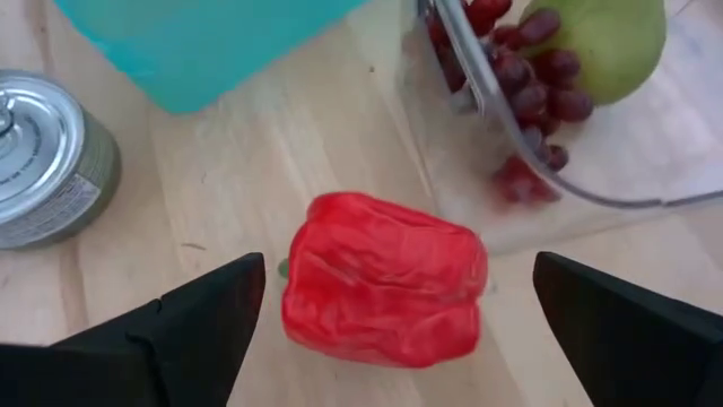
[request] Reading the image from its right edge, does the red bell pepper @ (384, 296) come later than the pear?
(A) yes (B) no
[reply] A
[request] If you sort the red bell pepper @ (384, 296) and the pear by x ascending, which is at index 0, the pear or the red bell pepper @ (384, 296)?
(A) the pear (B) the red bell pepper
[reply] B
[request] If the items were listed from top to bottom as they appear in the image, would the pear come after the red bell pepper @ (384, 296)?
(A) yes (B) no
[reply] B
